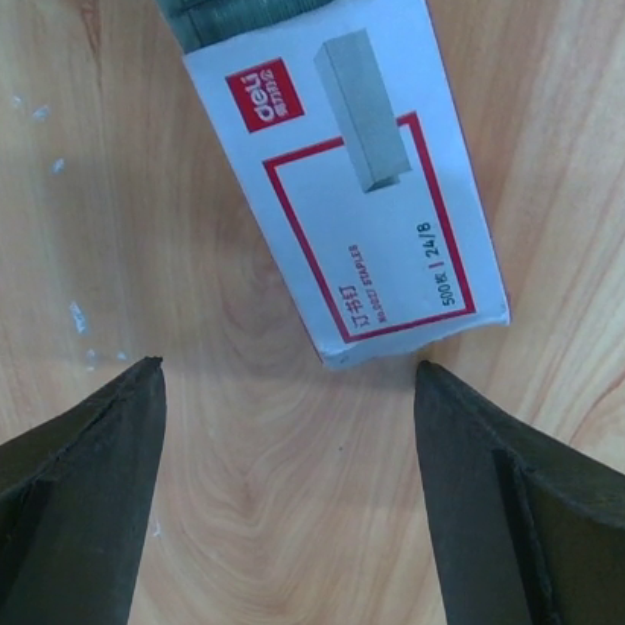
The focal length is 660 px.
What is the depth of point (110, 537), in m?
0.103
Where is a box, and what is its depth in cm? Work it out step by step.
Pixel: (321, 84)
Opposite edges: (231, 163), (441, 66)
Apparent size = √((441 − 231)² + (163 − 66)²) = 231 px
Physical size ≈ 3.8 cm
Distance from the camera = focal length × physical size ÷ apparent size = 660 × 3.8 ÷ 231 = 10.9 cm
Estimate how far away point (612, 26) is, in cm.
10.5
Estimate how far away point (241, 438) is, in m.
0.169
